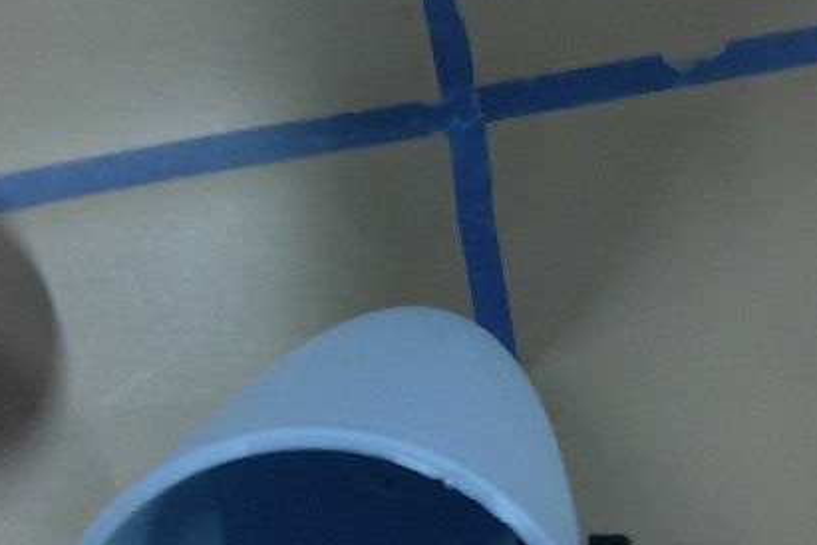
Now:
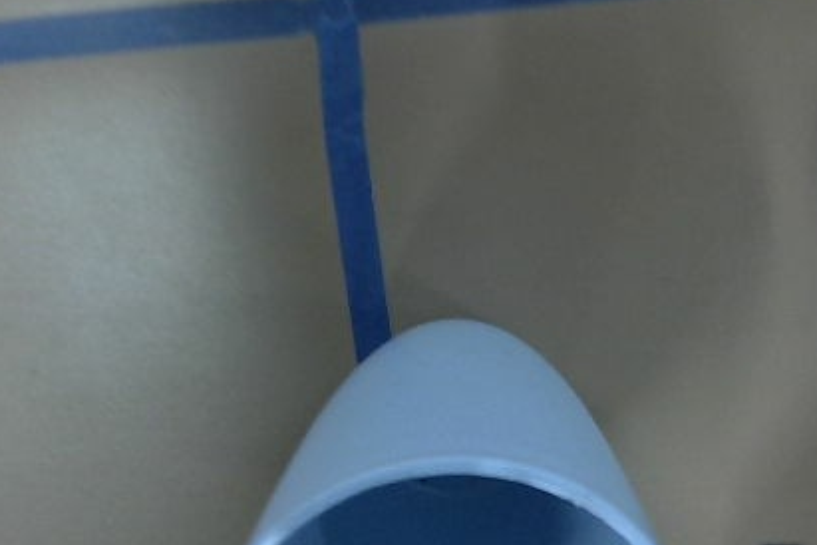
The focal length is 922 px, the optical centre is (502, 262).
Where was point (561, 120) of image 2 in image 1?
[673, 194]
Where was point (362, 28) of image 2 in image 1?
[489, 126]
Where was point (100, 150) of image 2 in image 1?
[258, 248]
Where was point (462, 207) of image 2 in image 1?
[585, 278]
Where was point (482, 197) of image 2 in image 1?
[603, 268]
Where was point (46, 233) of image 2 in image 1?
[212, 325]
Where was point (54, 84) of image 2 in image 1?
[216, 193]
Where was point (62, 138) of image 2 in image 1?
[224, 240]
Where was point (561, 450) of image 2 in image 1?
moved
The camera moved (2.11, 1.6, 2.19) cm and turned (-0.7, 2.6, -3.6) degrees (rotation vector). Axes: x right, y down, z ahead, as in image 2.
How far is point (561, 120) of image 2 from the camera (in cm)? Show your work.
Match in image 1: (673, 194)
Lens distortion: small
With the camera's turn undone = (673, 194) rotated by (0.7, -2.6, 3.6) degrees = (634, 193)
Disparity in x = 634 - 561 = 73 px
Pixels from centre = 634 - 502 = 132 px
Depth = (focal length * move right - pixels from centre * move ahead) / disparity = (922 * 2.11 - 132 * 2.19) / 73 = (1945.42 - 289.08) / 73 = 1656.34 / 73 = 22.7 cm
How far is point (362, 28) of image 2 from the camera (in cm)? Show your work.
Match in image 1: (489, 126)
Lens distortion: small
With the camera's turn undone = (489, 126) rotated by (0.7, -2.6, 3.6) degrees = (456, 112)
Disparity in x = 456 - 362 = 94 px
Pixels from centre = 456 - 502 = -46 px
Depth = (focal length * move right - pixels from centre * move ahead) / disparity = (922 * 2.11 - (-46) * 2.19) / 94 = (1945.42 - (-100.74)) / 94 = 2046.16 / 94 = 21.8 cm
